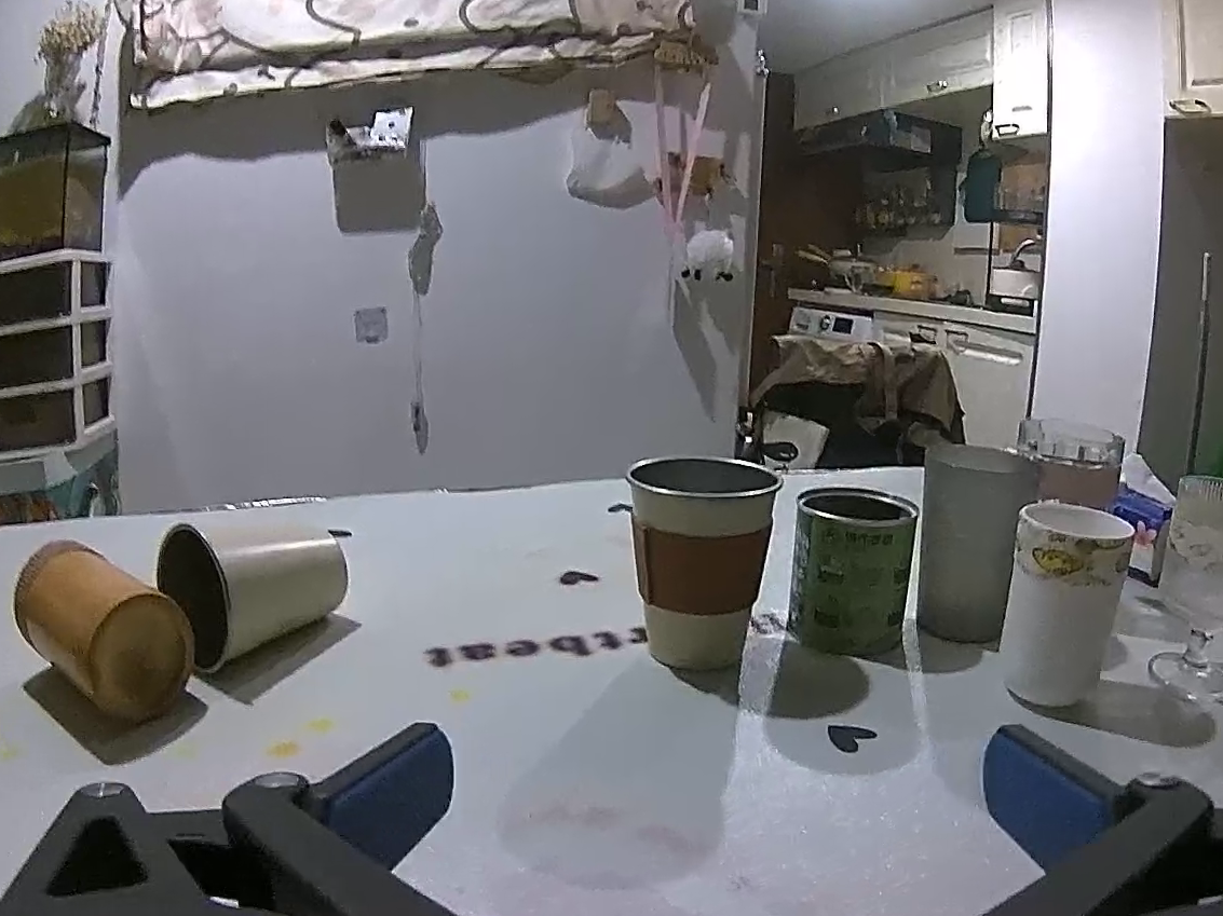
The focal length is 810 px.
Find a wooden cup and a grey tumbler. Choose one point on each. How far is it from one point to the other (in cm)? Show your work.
Wooden cup: pixel (111, 634), depth ≈ 30.3 cm
Grey tumbler: pixel (975, 489), depth ≈ 45.1 cm
Difference in the image plane ≈ 44.5 cm
Depth difference = 45.1 - 30.3 = 14.8 cm
Distance = √(difference in the image plane² + depth difference²) = √(44.5² + 14.8²) = 46.9 cm
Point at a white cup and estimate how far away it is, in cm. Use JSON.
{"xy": [1071, 552], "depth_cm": 37.0}
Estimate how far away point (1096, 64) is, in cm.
168.2
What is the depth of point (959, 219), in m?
2.979
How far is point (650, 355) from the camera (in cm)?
138.1
